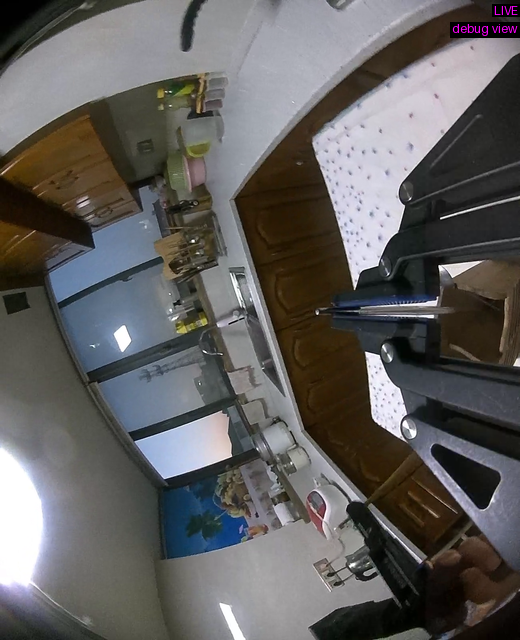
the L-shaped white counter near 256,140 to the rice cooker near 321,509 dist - 1.547 meters.
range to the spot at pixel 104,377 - 1.638 meters.
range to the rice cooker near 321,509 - 0.932 meters.
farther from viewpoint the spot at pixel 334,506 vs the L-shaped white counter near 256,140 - The spot at pixel 334,506.
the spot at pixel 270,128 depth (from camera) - 0.490 meters.
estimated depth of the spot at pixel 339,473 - 1.051 meters.
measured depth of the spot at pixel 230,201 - 1.072 meters.
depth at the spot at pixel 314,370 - 1.405 meters.
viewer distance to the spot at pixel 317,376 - 1.420 meters.
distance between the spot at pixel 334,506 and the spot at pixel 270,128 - 1.527 meters.
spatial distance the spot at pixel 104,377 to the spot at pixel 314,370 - 1.680 meters.
